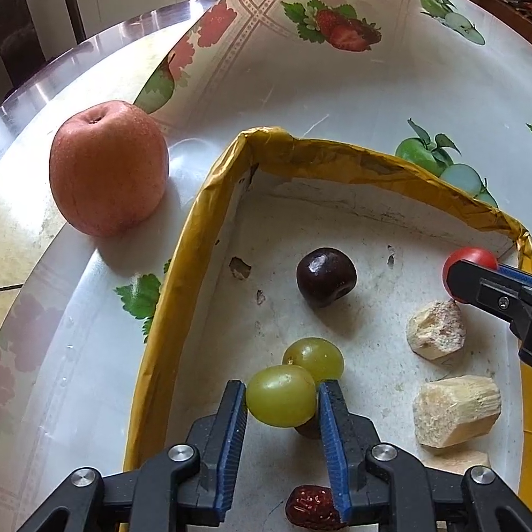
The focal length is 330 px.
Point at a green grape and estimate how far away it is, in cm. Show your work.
Position in the image: (281, 392)
Edges: (246, 396), (316, 396)
Apparent size = 316 - 246 = 70 px
Real size ≈ 2.6 cm
Depth = focal length * real size / apparent size = 330 * 2.6 / 70 = 12.3 cm
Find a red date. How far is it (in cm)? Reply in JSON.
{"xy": [311, 508], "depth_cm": 11.6}
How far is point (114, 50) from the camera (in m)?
0.30
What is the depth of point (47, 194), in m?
0.21
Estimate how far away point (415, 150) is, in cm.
20.3
